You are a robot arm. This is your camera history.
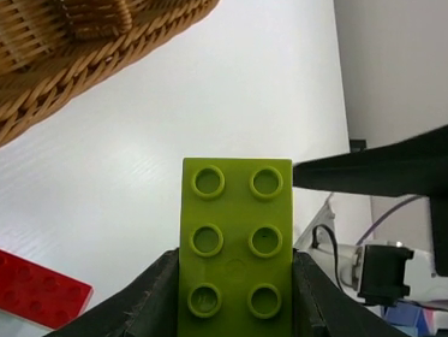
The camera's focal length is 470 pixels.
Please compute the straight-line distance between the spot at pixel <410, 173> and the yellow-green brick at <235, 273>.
0.085 metres
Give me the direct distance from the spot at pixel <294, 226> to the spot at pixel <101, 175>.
0.367 metres
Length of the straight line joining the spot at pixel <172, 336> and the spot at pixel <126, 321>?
0.032 metres
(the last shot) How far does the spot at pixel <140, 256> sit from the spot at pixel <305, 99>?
0.383 metres
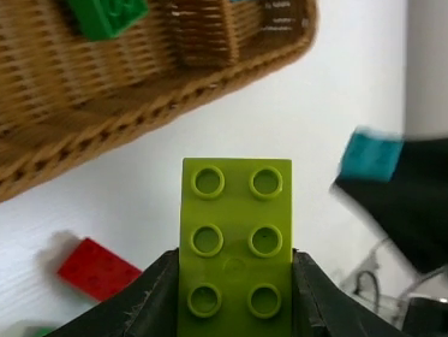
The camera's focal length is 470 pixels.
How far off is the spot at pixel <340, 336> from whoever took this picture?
0.077 metres
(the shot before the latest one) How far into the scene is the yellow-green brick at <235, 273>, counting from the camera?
0.130 metres
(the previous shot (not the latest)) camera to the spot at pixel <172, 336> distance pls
0.117 metres
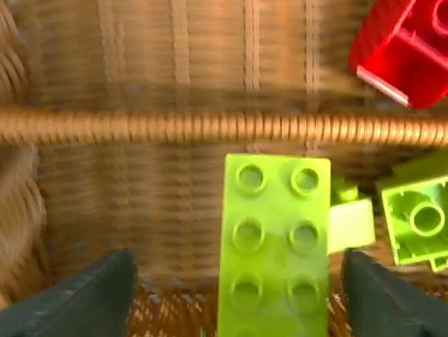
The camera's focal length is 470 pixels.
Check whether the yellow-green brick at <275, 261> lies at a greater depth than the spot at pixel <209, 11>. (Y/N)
N
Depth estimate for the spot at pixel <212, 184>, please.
0.218 metres
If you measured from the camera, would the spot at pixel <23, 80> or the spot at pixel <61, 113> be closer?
The spot at pixel <61, 113>
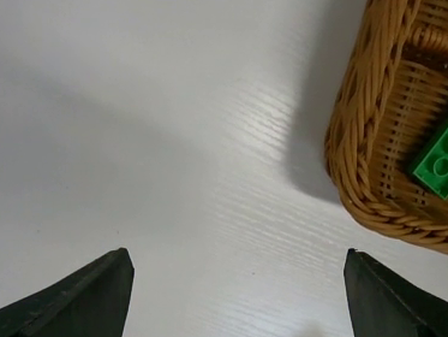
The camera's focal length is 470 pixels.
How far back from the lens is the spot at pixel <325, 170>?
0.303 metres
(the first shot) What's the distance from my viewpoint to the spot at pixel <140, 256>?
0.410 metres
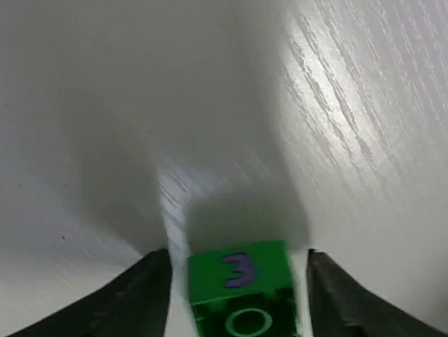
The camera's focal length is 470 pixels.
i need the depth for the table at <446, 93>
0.128 metres
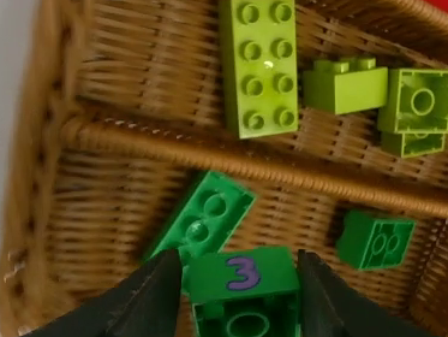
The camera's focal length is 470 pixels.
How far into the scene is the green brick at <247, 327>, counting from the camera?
0.138 metres
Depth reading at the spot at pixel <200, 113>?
0.242 metres
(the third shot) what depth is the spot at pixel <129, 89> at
0.207 metres
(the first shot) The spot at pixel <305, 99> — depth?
0.690 metres
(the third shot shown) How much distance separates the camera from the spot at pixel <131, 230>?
0.222 metres
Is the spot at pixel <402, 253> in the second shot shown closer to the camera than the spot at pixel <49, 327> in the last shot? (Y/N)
N
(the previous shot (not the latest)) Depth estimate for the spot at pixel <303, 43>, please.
0.118 metres
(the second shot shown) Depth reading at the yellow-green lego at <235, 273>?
0.129 metres
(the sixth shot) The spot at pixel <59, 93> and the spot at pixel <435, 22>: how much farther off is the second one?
0.044 metres
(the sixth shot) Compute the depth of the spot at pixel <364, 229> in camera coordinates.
0.268 metres
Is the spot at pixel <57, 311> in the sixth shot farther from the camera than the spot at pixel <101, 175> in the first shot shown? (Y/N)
N
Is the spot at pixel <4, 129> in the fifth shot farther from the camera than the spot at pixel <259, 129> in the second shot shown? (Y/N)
N
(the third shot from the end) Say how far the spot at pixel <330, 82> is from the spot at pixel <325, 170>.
0.056 metres
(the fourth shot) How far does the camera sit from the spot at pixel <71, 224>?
0.296 metres
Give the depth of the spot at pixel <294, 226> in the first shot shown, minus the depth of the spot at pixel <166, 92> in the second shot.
0.363 metres
